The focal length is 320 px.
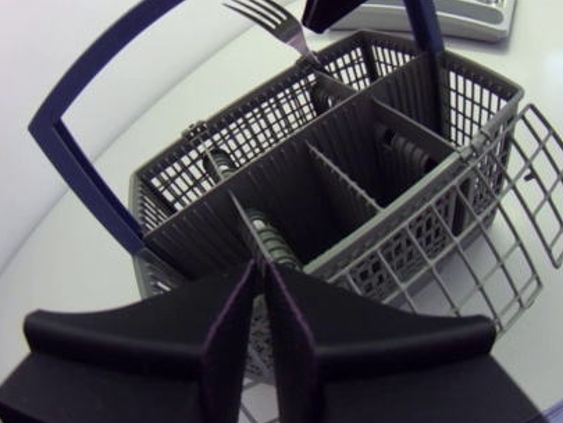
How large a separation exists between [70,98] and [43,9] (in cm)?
57.1

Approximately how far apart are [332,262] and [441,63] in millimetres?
153

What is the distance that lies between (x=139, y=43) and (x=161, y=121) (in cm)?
20.7

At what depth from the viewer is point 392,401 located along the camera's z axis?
0.037m

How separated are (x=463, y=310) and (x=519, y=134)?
188 mm

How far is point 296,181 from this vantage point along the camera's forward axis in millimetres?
184

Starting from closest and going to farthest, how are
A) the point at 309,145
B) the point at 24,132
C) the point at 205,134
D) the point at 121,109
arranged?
the point at 309,145, the point at 205,134, the point at 24,132, the point at 121,109

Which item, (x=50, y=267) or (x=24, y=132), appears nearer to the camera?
(x=50, y=267)

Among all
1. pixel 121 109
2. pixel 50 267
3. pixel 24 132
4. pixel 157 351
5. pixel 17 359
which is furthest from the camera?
pixel 121 109

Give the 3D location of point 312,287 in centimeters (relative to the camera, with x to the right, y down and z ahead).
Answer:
(0.8, 1.9, 7.8)

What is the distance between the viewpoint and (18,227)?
1.616ft

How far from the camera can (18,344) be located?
0.322 m

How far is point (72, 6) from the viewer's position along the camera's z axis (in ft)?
1.373

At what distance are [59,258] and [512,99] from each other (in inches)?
22.45

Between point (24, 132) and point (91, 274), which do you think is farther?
point (24, 132)

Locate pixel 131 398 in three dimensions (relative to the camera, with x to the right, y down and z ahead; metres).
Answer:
(-0.020, 0.026, 0.035)

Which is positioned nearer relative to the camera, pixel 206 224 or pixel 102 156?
pixel 206 224

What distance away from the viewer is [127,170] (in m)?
0.479

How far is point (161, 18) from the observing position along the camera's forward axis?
565 millimetres

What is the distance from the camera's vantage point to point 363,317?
5.6cm

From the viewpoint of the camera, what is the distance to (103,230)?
1.316 feet

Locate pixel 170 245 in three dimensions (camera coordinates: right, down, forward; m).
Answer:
(-0.065, 0.021, 0.177)
